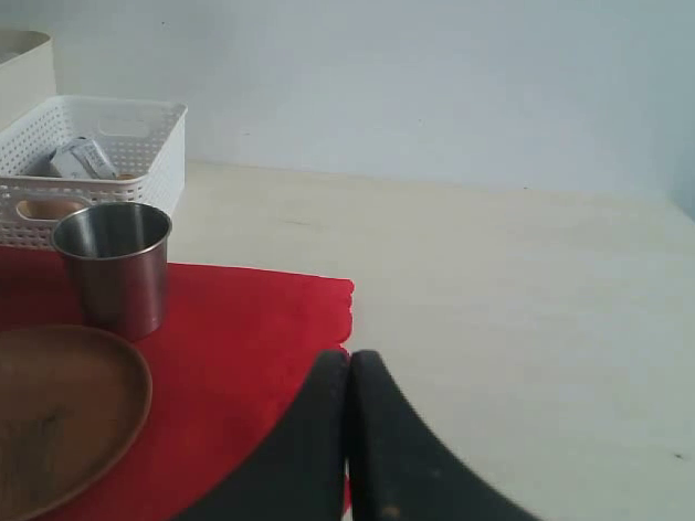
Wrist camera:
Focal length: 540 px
Depth of pixel <481, 124> from the viewer?
A) 364 mm
B) 1161 mm
C) 650 mm
D) 2073 mm
C

Using depth, how far is pixel <534, 470> from pixel <166, 399>?
A) 233 mm
B) 499 mm
C) 51 mm
D) 109 mm
A

Which is nearest the camera out of pixel <166, 399> and pixel <150, 53>?
A) pixel <150, 53>
B) pixel <166, 399>
B

what depth is pixel <507, 403> at
A) 387 mm
B) 243 mm
A

What's the camera's distance to pixel <372, 140>?
A) 1378 mm
B) 671 mm
C) 2830 mm
D) 5813 mm
B

